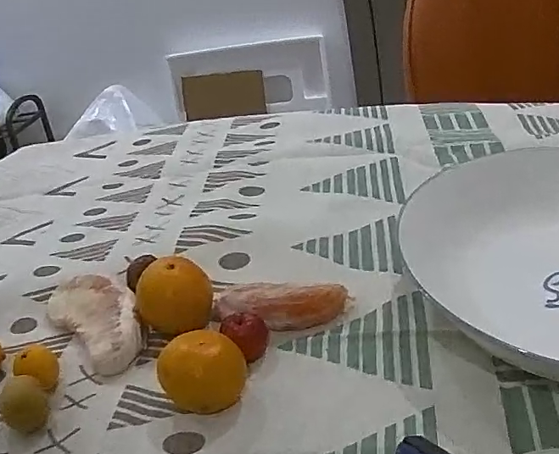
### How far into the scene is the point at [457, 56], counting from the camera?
73.1 centimetres.

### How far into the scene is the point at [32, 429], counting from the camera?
27.9 centimetres.

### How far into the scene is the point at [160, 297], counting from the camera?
32.2 centimetres.

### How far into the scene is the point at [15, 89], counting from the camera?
196.1 centimetres.

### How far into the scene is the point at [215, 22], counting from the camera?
177.3 centimetres.

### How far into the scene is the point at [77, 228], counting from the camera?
45.9 centimetres.

